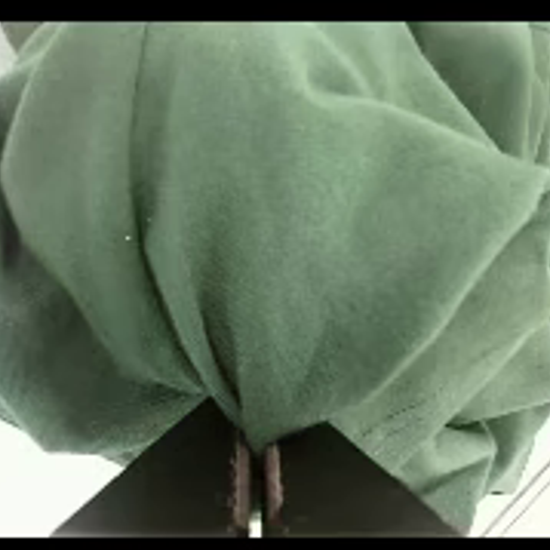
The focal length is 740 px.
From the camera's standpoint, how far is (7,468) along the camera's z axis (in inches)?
8.74

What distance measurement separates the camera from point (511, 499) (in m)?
0.417

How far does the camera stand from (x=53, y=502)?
234mm

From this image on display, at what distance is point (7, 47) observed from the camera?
204mm

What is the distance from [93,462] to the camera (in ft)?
0.791
